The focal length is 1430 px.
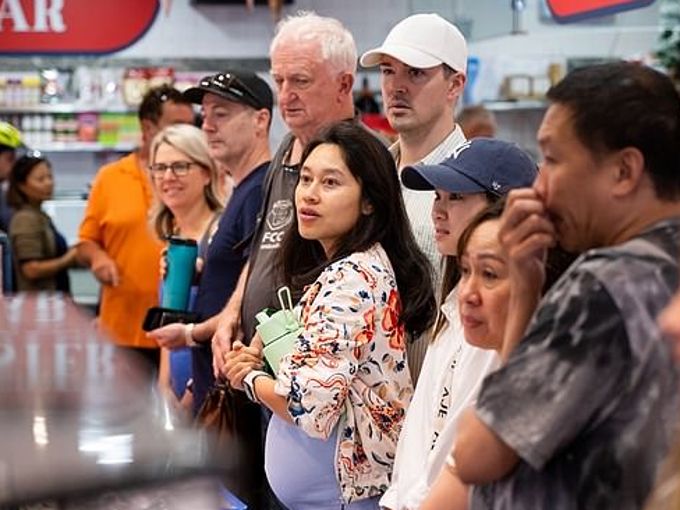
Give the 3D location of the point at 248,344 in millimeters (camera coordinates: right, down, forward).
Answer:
(-259, 255, 4063)

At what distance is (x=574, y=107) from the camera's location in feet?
6.50

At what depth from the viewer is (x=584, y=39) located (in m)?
9.12

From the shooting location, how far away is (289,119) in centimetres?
423

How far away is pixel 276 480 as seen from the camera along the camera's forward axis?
3.48 meters

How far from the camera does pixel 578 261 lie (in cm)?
190

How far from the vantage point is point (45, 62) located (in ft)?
38.9

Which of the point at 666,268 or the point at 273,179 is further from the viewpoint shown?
the point at 273,179

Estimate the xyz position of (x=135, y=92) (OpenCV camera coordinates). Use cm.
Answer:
(-167, -133, 1169)

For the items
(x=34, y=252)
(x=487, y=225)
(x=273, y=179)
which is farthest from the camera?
(x=34, y=252)

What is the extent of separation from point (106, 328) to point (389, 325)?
3.08 m

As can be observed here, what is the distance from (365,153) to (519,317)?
5.02 feet

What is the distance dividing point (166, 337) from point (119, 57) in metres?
7.53

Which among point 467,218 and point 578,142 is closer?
point 578,142

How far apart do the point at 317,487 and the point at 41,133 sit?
895cm

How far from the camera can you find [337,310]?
327 centimetres

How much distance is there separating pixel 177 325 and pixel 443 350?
1.95m

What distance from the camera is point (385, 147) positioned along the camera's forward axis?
3657 mm

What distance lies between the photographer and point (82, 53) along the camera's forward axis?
38.7 ft

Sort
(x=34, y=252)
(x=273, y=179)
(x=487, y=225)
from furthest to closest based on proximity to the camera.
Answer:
(x=34, y=252)
(x=273, y=179)
(x=487, y=225)

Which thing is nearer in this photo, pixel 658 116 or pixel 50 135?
pixel 658 116

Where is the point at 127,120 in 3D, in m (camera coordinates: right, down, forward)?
(-1.76, -1.11, 11.85)

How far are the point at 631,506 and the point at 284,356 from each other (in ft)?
5.08
